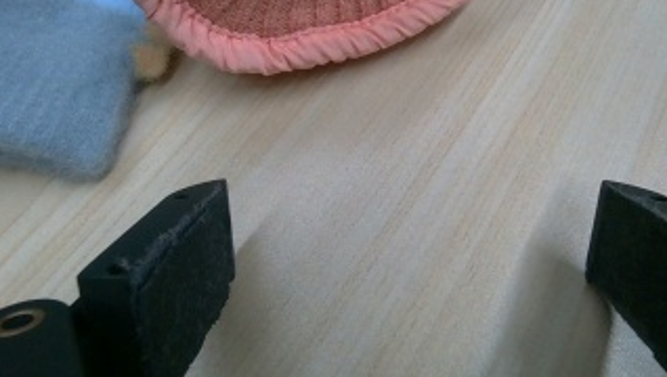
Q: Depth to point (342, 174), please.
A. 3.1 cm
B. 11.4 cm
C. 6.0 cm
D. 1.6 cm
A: B. 11.4 cm
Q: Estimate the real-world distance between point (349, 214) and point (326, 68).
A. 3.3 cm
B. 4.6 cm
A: B. 4.6 cm
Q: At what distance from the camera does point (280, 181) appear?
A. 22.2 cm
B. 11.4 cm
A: B. 11.4 cm
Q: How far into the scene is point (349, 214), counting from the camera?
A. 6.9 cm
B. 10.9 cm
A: B. 10.9 cm
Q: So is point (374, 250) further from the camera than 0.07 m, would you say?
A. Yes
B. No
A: A. Yes
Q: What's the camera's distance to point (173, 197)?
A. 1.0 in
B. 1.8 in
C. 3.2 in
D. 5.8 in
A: C. 3.2 in
